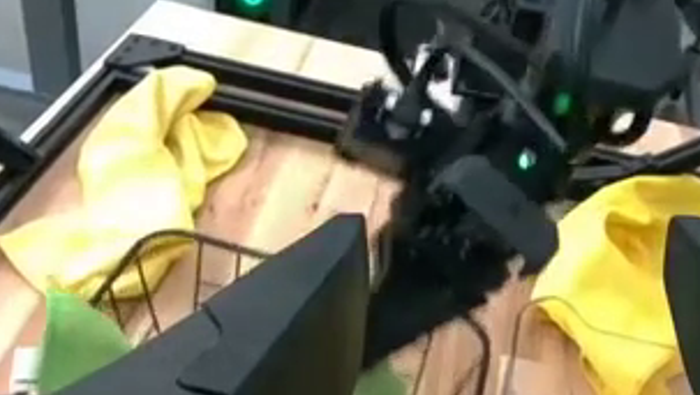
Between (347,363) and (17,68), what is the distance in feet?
7.76

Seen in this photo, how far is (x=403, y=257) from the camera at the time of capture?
35.0 centimetres

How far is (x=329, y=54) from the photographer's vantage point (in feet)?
2.85

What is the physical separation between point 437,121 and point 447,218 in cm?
4.9

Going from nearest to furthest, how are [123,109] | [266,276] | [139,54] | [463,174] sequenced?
[266,276], [463,174], [123,109], [139,54]

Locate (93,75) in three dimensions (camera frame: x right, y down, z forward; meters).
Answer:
(-0.248, -0.122, 0.769)

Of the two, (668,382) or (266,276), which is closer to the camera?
(266,276)

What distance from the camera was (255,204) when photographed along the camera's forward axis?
685 millimetres

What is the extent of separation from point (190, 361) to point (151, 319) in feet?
1.76

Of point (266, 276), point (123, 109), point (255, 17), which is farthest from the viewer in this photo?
point (255, 17)

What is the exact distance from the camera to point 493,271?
338mm

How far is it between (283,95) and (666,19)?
1.674 ft

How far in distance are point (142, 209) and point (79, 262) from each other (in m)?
0.06

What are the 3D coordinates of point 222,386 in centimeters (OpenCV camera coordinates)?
(-1.0, 1.5, 6.3)

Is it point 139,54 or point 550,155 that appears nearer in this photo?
point 550,155

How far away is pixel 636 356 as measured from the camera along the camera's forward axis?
528mm

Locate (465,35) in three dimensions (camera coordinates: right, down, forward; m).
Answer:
(0.055, -0.077, 0.346)

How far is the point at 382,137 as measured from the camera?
0.36 m

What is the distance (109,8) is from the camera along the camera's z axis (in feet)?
8.08

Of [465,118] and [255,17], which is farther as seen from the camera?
[255,17]

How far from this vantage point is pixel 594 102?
0.33 metres

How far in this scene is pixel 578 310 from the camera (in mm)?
553

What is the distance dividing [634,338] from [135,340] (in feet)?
1.18
